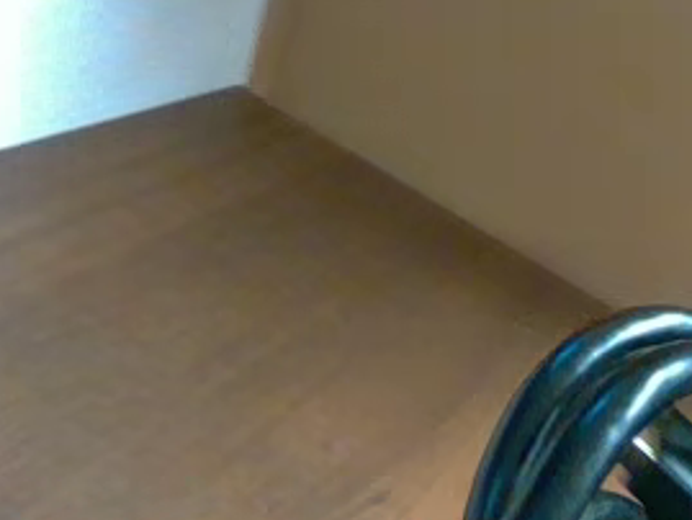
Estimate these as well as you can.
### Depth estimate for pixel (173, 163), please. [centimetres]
80.7

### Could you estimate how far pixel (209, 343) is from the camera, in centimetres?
62.4

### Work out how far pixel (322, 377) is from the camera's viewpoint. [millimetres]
627

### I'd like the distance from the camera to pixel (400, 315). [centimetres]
71.6

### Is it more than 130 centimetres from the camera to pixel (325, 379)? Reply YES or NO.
NO

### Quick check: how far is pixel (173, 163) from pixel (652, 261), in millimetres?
460

